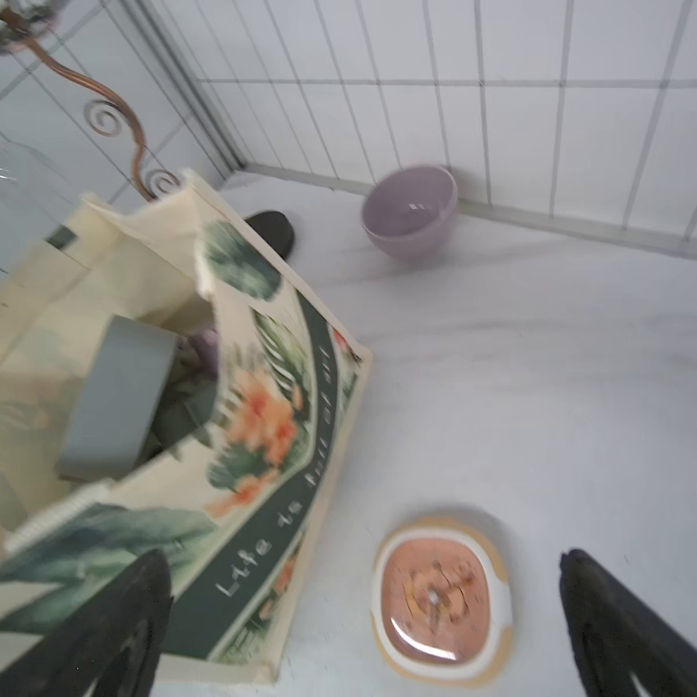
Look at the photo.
### how do i move the hand so it points straight at the peach dish seen at [439, 594], left/right and up/down
Move 5.1cm right and 19.0cm down to align with the peach dish seen at [439, 594].

### How far in front of the end effector tip, along its axis, is the peach dish seen at [439, 594]?
Roughly 11.8cm.

